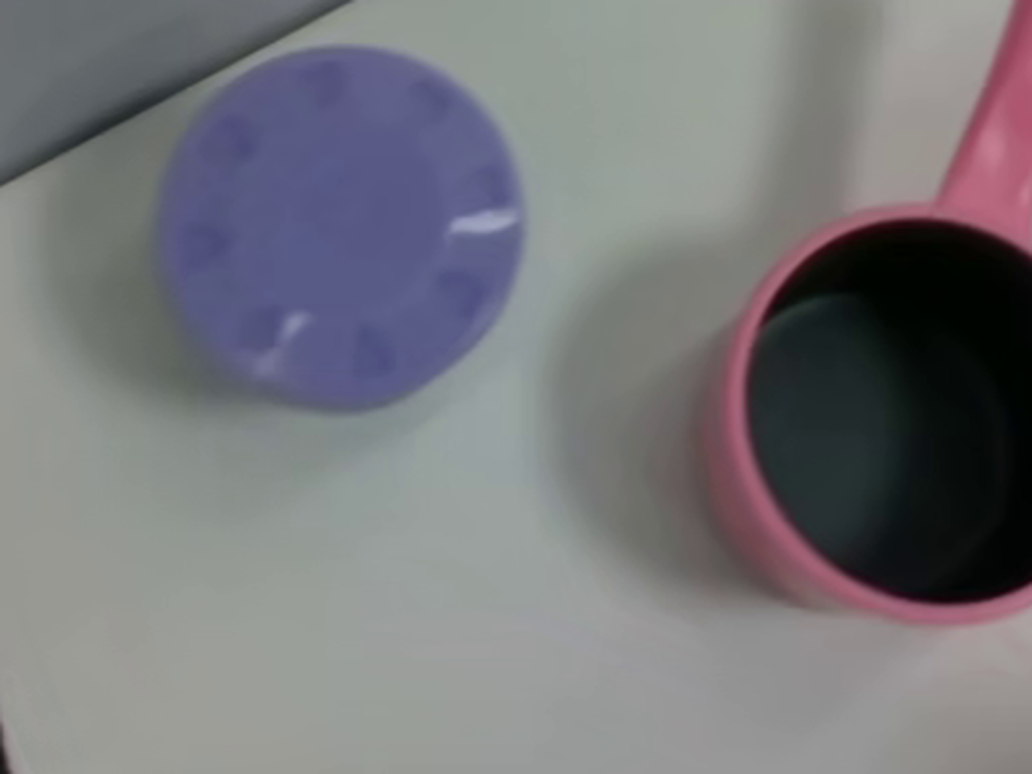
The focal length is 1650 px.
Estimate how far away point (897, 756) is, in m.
0.363
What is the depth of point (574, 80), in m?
0.405
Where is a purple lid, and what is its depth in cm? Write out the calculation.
Location: (338, 232)
Opposite edges: (211, 353), (469, 95)
Apparent size = sqrt((469 - 211)^2 + (353 - 95)^2) = 365 px
Actual size: about 7.5 cm
Depth = focal length * actual size / apparent size = 1650 * 7.5 / 365 = 33.9 cm
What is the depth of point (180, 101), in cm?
38.7
